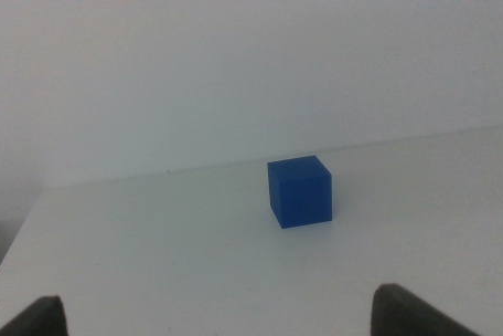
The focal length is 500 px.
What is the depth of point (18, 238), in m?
0.562
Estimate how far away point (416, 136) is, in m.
0.650
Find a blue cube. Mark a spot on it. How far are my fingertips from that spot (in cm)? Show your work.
Where the fingertips would meet: pixel (228, 321), depth ≈ 11.9 cm
Blue cube: pixel (299, 176), depth ≈ 47.2 cm
Forward = object depth - fingertip depth = 47.2 - 11.9 = 35.3 cm
Right of the fingertips ≈ 7.8 cm
Down from the fingertips ≈ -5.2 cm
Total distance = √(forward² + right² + down²) = √(35.3² + 7.8² + (-5.2)²) = 36.5 cm
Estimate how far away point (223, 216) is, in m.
0.538
